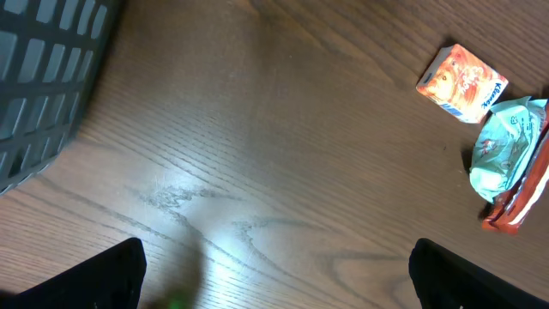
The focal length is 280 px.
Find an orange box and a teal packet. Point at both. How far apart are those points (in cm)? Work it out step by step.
Orange box: at (461, 84), depth ≈ 28.3 cm
Teal packet: at (503, 148), depth ≈ 30.4 cm
Gap in the image plane ≈ 8.9 cm
Depth gap = 30.4 − 28.3 = 2.1 cm
Distance = √(gap in the image plane² + depth gap²) = √(8.9² + 2.1²) = 9.1 cm
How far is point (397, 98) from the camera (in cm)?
31.0
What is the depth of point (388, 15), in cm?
28.9
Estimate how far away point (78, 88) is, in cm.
23.6
